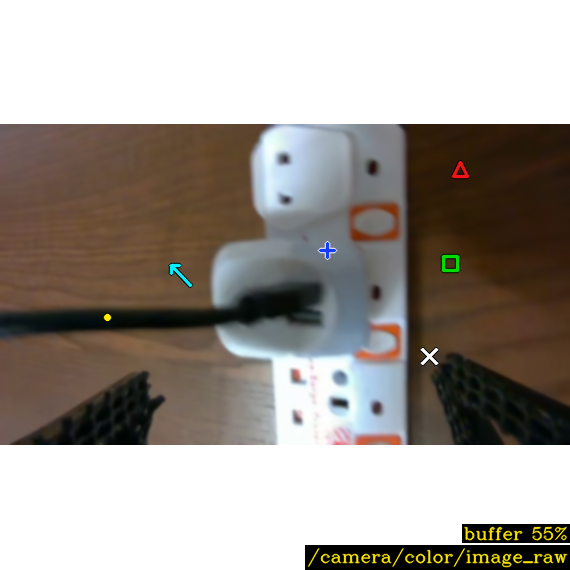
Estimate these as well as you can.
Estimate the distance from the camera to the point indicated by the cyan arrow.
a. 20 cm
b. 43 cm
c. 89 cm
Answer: a. 20 cm
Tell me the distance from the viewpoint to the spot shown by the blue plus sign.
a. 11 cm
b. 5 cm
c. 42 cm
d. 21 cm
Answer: a. 11 cm
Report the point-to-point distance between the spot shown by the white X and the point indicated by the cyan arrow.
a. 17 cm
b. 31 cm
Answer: a. 17 cm
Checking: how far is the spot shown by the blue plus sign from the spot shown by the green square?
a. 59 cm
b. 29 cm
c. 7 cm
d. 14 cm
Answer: c. 7 cm
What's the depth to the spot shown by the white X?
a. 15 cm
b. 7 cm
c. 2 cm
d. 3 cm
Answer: a. 15 cm
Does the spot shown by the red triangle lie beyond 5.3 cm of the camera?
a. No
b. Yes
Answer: b. Yes
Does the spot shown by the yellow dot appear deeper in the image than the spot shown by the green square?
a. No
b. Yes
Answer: a. No
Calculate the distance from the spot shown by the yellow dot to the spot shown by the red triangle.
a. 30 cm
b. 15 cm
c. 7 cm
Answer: b. 15 cm
